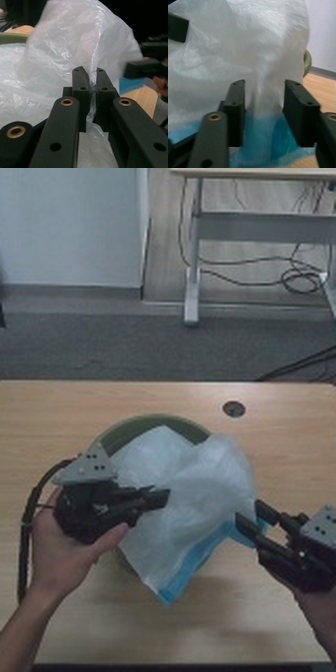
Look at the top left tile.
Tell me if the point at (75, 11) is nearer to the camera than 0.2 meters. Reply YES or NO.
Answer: YES.
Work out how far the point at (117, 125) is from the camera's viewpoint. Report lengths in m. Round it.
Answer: The point at (117, 125) sits about 0.08 meters away.
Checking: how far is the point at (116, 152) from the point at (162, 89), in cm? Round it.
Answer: 21 centimeters or so.
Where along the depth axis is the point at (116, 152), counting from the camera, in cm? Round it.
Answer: 7 centimeters, roughly.
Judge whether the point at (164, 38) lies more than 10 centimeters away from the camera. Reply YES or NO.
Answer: YES.
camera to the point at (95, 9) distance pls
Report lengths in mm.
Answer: 148 millimeters from the camera.
